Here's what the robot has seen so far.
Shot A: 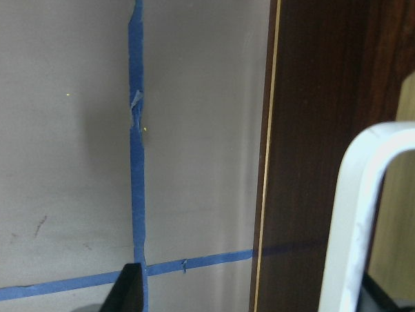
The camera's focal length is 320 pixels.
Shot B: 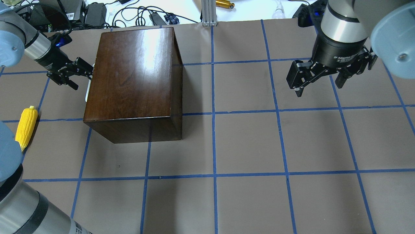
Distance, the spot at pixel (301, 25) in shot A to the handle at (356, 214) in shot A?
roughly 13.1 centimeters
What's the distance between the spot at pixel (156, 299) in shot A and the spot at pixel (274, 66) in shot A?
roughly 21.8 centimeters
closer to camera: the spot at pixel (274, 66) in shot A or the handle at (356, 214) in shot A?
the handle at (356, 214) in shot A
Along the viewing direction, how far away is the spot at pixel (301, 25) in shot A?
roughly 20.5 centimeters
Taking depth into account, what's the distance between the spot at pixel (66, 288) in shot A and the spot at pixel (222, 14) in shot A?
roughly 24.1 centimeters
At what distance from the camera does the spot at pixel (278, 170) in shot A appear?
roughly 24.4 centimeters
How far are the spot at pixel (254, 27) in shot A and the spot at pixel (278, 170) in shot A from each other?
roughly 11.0 centimeters
